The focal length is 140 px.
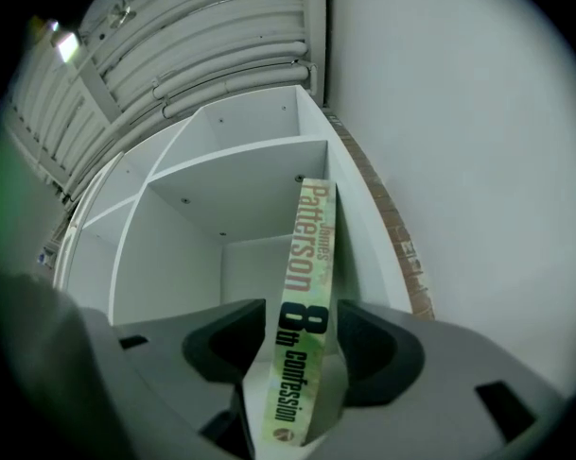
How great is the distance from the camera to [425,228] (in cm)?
33.8

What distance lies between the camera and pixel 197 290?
23.8cm

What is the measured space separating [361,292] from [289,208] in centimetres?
18.7

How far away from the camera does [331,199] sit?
137mm

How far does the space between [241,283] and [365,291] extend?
0.287 meters

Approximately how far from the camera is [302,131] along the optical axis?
1.072 feet

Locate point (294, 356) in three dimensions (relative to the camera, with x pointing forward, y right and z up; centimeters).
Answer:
(9.1, 0.4, -10.0)

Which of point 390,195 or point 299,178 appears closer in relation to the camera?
point 299,178

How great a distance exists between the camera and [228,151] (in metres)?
0.154

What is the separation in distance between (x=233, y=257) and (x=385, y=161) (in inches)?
25.88

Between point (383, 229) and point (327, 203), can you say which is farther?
point (327, 203)

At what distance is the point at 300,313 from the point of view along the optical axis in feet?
0.322

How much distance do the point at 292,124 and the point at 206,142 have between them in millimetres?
254

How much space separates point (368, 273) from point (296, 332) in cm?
7.7

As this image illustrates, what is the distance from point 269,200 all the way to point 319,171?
95mm

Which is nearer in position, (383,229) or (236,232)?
(383,229)

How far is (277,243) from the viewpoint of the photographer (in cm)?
35.4

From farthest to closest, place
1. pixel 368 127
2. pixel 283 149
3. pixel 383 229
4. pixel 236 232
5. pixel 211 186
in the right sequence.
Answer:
1. pixel 368 127
2. pixel 236 232
3. pixel 211 186
4. pixel 283 149
5. pixel 383 229

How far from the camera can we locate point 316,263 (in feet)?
0.368

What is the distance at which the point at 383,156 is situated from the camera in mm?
484

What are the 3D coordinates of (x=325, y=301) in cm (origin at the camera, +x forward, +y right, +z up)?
(10.4, 3.0, -5.8)

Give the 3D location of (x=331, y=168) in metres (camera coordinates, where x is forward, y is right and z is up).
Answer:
(0.156, 0.051, 0.073)

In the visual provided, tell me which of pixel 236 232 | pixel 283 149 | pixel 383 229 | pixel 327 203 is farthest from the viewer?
pixel 236 232
